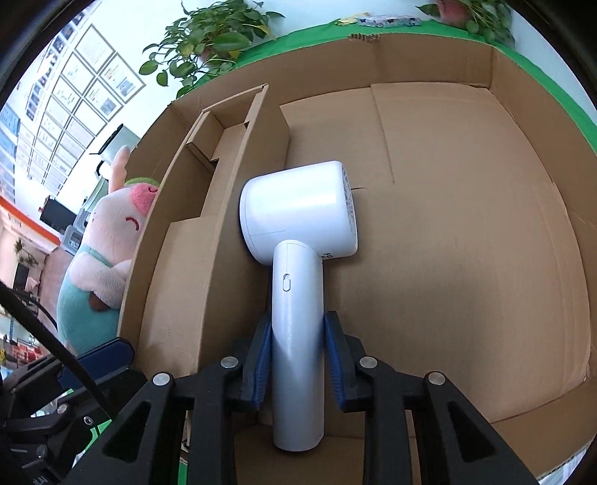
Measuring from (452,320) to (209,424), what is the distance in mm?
118

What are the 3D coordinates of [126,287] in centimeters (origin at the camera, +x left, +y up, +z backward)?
(10.8, -1.8, -11.5)

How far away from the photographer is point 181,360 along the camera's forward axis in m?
0.10

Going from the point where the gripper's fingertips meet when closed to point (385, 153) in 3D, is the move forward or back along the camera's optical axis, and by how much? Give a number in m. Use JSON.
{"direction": "forward", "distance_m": 0.026}

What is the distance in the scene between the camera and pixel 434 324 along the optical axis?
0.10 metres

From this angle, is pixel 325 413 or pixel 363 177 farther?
pixel 363 177

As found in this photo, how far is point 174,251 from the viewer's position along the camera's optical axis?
127 millimetres

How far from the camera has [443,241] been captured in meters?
0.12

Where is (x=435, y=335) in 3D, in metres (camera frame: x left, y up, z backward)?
(-0.071, -0.040, -0.099)

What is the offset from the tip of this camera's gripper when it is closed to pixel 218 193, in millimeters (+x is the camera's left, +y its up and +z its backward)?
(58, 83, -24)

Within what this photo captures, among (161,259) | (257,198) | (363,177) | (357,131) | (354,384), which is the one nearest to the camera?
(354,384)

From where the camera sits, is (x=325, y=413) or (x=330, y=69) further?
(x=330, y=69)

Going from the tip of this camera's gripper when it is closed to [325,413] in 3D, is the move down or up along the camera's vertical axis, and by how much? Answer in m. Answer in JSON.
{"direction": "down", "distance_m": 0.051}

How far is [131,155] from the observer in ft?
0.65

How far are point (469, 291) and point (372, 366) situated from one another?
75 millimetres

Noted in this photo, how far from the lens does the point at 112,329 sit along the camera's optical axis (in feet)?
0.36

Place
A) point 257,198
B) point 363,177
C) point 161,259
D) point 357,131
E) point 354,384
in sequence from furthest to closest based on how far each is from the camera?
point 357,131 → point 363,177 → point 161,259 → point 257,198 → point 354,384

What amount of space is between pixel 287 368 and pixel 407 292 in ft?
0.24

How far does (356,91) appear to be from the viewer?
0.20 m

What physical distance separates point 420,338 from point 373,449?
73 millimetres

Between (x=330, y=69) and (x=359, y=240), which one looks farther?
(x=330, y=69)

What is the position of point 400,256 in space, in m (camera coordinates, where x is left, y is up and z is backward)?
(-0.058, 0.002, -0.123)

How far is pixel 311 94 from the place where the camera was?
21.8cm

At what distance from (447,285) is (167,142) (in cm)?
33.9

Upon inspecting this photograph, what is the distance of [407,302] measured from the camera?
11.2 cm

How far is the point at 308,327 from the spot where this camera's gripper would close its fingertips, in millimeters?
31

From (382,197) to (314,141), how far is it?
89 mm
